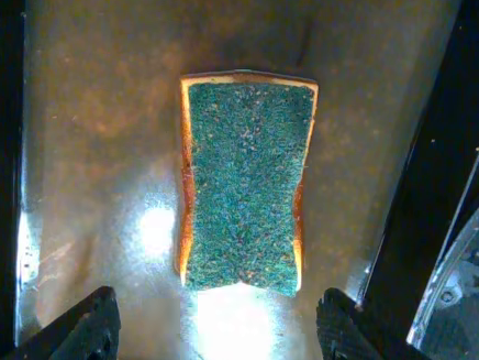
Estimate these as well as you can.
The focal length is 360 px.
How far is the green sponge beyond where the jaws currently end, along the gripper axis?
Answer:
2.3in
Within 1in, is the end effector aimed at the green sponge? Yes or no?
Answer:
yes
